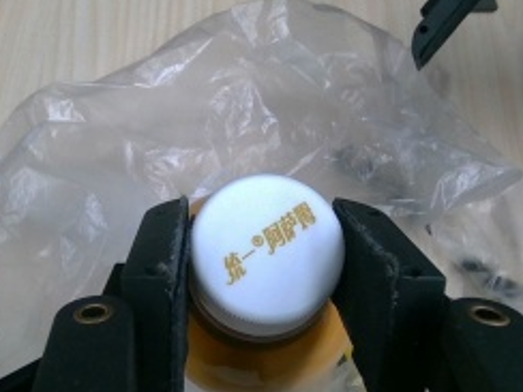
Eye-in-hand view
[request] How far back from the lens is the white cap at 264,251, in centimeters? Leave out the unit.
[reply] 9.0
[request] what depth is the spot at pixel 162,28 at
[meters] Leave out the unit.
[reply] 0.305
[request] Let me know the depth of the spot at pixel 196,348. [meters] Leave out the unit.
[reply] 0.093
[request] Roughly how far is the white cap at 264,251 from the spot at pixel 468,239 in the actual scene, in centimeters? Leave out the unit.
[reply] 21.5
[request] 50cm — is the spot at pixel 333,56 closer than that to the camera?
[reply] yes
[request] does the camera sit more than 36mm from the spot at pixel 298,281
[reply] yes
